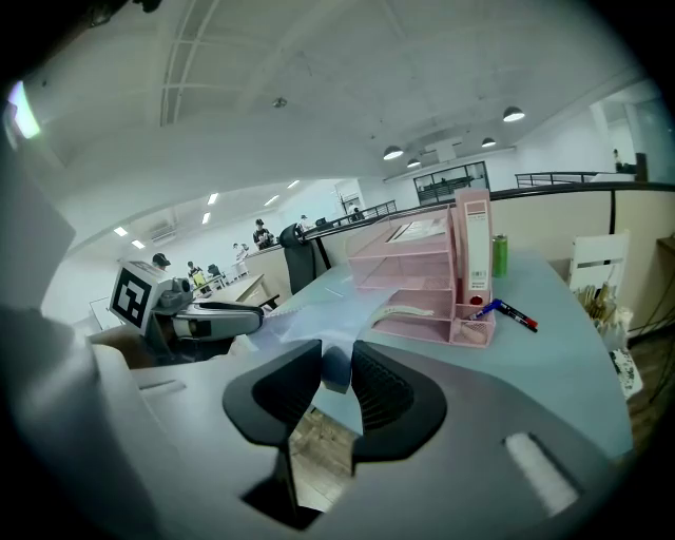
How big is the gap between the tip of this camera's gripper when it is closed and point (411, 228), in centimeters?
47.6

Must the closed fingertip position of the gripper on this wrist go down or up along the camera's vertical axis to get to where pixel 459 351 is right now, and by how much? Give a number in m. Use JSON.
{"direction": "down", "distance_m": 0.145}

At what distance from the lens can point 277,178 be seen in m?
2.753

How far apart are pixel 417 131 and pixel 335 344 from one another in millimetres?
6075

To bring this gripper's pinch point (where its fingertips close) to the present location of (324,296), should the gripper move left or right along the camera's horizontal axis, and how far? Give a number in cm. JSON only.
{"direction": "left", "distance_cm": 6.5}

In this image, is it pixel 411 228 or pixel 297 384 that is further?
pixel 411 228

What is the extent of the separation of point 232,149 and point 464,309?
327.4 cm

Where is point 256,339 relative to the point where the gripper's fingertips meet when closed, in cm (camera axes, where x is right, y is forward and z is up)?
(-9.4, 6.5, -4.0)

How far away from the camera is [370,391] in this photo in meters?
0.079

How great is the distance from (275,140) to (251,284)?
2.704 meters

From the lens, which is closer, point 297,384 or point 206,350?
point 297,384

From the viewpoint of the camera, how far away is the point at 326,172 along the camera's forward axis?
11.918 ft

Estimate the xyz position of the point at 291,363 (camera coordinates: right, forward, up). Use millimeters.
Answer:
(-26, 75, -54)

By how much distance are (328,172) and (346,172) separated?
0.718m

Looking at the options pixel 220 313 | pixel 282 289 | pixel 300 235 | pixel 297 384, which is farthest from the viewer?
pixel 282 289

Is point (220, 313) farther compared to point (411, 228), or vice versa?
point (411, 228)

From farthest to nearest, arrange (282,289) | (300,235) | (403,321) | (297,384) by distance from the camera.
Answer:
(282,289) > (300,235) > (403,321) > (297,384)

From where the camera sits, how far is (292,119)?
251.3 centimetres

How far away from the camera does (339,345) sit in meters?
0.106

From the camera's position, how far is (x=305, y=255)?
3.645ft

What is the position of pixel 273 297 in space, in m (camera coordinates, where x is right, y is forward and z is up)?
(-0.589, 1.355, -0.313)

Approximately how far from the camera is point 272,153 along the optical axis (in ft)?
8.206

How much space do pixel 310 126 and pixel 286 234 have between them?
3.301 m

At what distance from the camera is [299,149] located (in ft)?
9.404

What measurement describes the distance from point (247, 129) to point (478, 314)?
3524 mm

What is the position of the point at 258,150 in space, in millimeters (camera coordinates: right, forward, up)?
(-1419, 2292, 2002)

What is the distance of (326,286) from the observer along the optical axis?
875 mm
